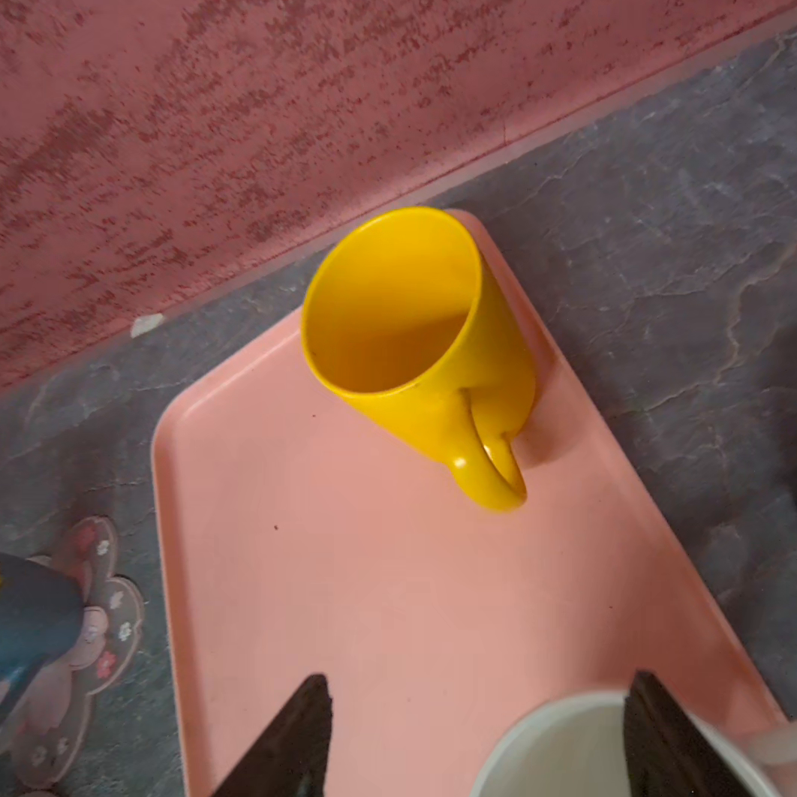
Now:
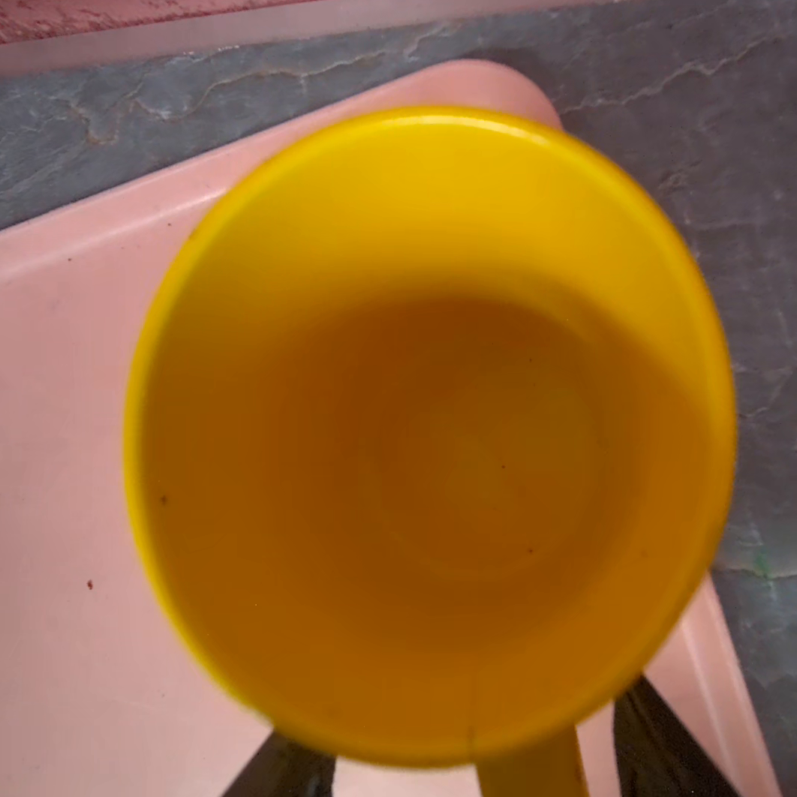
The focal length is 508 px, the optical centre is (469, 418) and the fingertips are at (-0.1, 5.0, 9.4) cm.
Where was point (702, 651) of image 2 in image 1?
[608, 456]
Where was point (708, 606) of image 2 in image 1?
[608, 434]
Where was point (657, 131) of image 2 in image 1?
[538, 212]
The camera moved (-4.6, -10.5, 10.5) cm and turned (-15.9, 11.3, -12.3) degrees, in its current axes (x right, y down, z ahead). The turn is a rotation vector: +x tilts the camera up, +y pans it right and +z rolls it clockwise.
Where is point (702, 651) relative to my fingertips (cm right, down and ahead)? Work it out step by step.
Match in image 1: (608, 456)
Lens distortion: small
With the camera's turn undone = (608, 456) rotated by (15.9, -11.3, 12.3) degrees = (510, 333)
Shift in y = 333 - 651 = -318 px
Pixels from centre = 333 - 418 = -85 px
Depth = (focal length * move down - pixels from centre * move ahead) / shift = (508 * (-10.5) - (-85) * 10.5) / (-318) = (-5334 - (-892.5)) / (-318) = -4441.5 / (-318) = 14.0 cm
Right of the camera ~ 6.5 cm
Down from the camera ~ 6.0 cm
Offset = (right, down, depth) - fingertips = (6.5, 6.0, 14.0) - (-0.1, 5.0, 9.4) = (6.6, 1.0, 4.6) cm
If I closed now, would that point be between the fingertips? no
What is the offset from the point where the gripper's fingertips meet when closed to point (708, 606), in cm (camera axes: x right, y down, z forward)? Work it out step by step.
Match in image 1: (608, 434)
Lens distortion: small
With the camera's turn undone = (608, 434) rotated by (15.9, -11.3, 12.3) degrees = (515, 312)
Shift in y = 312 - 606 = -294 px
Pixels from centre = 312 - 418 = -106 px
Depth = (focal length * move down - pixels from centre * move ahead) / shift = (508 * (-10.5) - (-106) * 10.5) / (-294) = (-5334 - (-1113)) / (-294) = -4221 / (-294) = 14.4 cm
Right of the camera ~ 6.8 cm
Down from the camera ~ 5.0 cm
Offset = (right, down, depth) - fingertips = (6.8, 5.0, 14.4) - (-0.1, 5.0, 9.4) = (6.9, 0.0, 5.0) cm
If I closed now, would that point be between the fingertips? no
